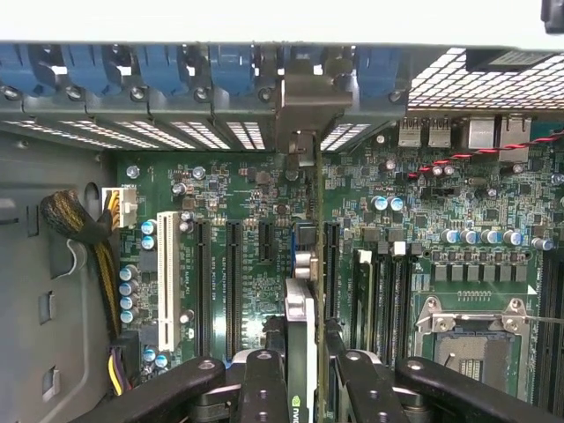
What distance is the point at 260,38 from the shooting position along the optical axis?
6.8cm

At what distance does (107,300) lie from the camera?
21.5 centimetres

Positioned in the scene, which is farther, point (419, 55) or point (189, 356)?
point (189, 356)

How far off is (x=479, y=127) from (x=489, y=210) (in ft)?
0.197

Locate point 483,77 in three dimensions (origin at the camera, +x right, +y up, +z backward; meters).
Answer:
(0.079, 0.054, -0.134)

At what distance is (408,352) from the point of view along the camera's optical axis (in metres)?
0.227

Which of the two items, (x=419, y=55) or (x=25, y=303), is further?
(x=25, y=303)

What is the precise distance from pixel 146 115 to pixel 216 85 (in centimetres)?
2.5

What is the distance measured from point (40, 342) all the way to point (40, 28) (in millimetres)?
151

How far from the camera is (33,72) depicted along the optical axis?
0.318 ft

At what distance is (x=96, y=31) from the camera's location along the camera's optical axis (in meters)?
0.067

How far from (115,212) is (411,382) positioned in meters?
0.169

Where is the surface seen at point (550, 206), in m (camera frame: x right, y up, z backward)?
(0.175, 0.006, -0.222)

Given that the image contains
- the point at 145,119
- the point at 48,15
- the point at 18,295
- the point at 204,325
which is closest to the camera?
the point at 48,15

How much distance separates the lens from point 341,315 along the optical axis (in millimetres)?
226

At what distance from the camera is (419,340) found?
0.742 ft

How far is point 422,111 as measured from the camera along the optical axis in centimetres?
18.5

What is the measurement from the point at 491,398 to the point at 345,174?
0.507 ft

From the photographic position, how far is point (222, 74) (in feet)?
0.321

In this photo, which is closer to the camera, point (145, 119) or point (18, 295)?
point (145, 119)

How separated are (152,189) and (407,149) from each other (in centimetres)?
16.4

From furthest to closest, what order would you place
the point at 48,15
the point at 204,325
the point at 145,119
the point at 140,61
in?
the point at 204,325
the point at 145,119
the point at 140,61
the point at 48,15

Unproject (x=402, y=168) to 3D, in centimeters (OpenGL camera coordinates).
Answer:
(7.7, 3.0, -22.0)
